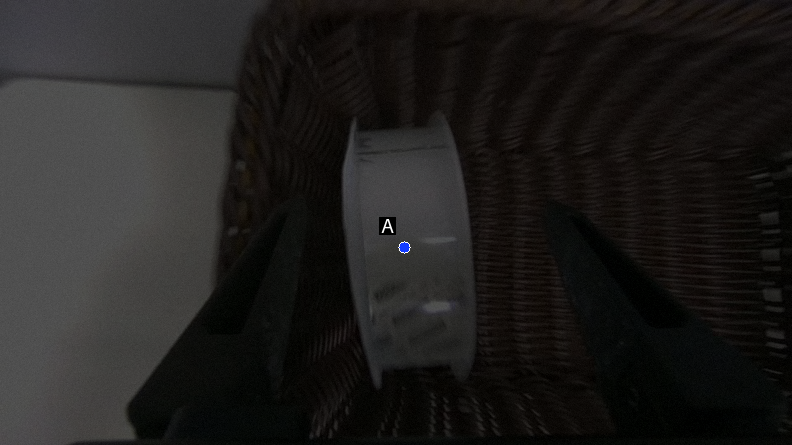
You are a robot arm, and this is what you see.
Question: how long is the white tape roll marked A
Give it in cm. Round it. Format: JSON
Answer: {"value_cm": 9}

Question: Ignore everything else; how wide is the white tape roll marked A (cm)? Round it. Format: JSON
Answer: {"value_cm": 4}

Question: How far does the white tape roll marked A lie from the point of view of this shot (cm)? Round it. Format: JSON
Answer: {"value_cm": 13}

